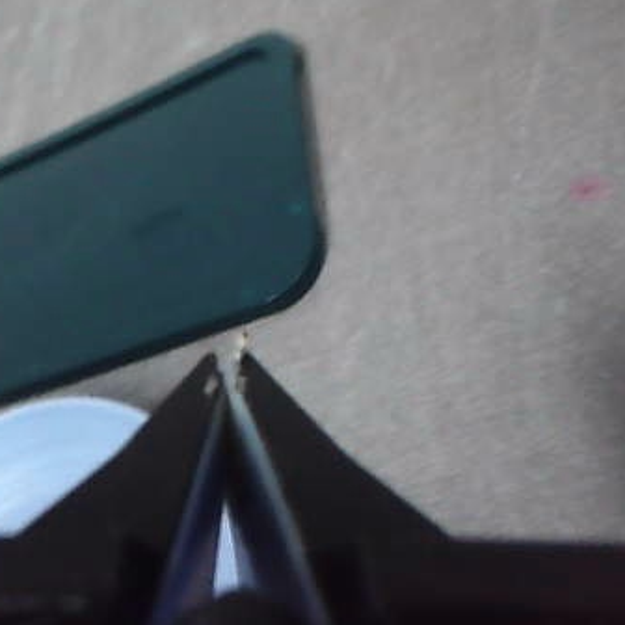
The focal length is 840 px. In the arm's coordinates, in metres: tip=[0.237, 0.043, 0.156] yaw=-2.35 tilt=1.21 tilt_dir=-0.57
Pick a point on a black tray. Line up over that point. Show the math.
Black tray: pixel (99, 237)
Where the gripper would land: below the image
Offset right in the image ≈ -0.139 m
Offset up in the image ≈ 0.207 m
Image right, in the arm's axes = (cos(yaw), sin(yaw)) = (cos(-2.35), sin(-2.35)) = (-0.703, -0.711)
Image up, in the arm's axes = (-sin(yaw), cos(yaw)) = (0.711, -0.703)
Move = offset right · image right + offset up · image up = -0.139 · (-0.703, -0.711) + 0.207 · (0.711, -0.703) = (0.245, -0.047) m
Goal = tip + move = (0.237, 0.043) + (0.245, -0.047) = (0.482, -0.004) m
Distance to move = √(0.245² + (-0.047)²) = 0.249 m
Lined up to begin with (within 0.02 m)? 0.249 ≥ 0.02, so no
